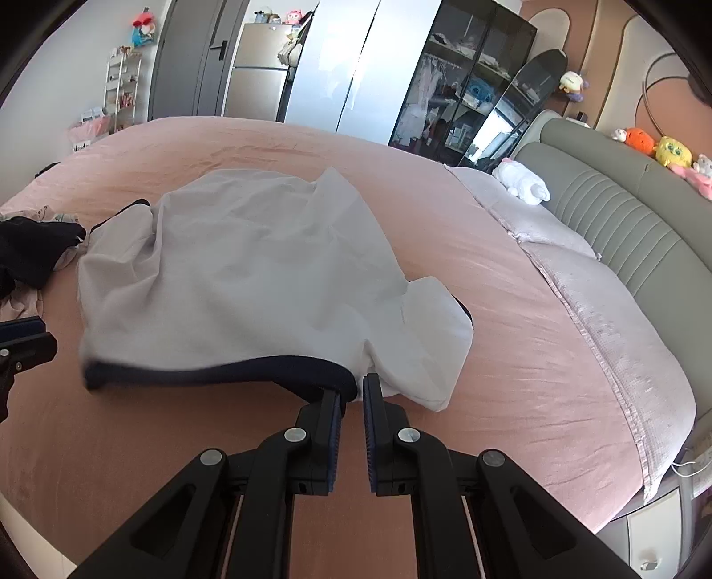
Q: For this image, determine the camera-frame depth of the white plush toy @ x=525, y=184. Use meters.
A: about 0.876 meters
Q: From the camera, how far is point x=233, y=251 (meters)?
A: about 0.233 meters
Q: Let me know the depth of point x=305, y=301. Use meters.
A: about 0.225 meters
